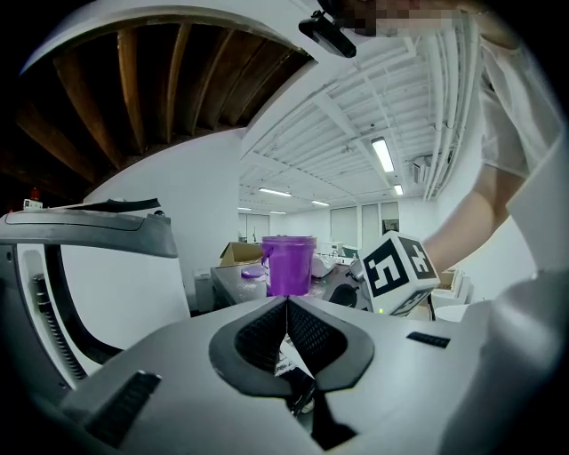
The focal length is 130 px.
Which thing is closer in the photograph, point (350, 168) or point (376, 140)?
point (376, 140)

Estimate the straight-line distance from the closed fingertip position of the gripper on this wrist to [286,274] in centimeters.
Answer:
23.7

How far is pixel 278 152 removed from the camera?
8.371 feet

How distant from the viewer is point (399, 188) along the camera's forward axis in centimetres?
346.7

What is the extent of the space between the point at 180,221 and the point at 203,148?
2.963 ft

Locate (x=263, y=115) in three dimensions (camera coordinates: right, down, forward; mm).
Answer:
(-259, -1349, 1321)

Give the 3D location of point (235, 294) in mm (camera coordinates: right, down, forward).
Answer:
(-147, 198, 357)

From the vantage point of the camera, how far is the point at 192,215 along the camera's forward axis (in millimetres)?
1351

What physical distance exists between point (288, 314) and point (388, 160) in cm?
290.8

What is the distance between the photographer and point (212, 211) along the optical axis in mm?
1548

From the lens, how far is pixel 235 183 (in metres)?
1.764

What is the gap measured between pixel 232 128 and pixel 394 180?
4.407m

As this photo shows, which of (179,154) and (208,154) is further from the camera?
(208,154)

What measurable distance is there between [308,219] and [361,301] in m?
4.807

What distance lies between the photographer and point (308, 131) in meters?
1.908

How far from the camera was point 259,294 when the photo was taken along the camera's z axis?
37.5 centimetres

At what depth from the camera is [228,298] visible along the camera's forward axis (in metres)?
0.355

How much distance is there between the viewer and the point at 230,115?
1284 mm

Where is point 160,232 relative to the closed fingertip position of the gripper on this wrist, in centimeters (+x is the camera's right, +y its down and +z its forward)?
(-34.5, -4.0, 17.6)

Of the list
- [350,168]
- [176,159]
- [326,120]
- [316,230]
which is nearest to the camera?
[176,159]

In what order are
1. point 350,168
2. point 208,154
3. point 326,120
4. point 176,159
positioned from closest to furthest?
point 176,159 → point 208,154 → point 326,120 → point 350,168

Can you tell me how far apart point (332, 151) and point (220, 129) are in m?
2.050

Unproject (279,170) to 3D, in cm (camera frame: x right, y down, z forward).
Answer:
(-13.4, -136.9, 305.3)

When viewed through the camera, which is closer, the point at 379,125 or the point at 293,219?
the point at 379,125

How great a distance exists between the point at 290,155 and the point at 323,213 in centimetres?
278.0

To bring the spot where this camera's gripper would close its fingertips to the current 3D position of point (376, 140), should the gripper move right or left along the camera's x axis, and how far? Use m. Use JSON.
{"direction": "right", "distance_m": 1.316}

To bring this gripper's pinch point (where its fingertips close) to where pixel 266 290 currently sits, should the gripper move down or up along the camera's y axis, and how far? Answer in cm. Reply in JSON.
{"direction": "down", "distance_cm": 14.9}
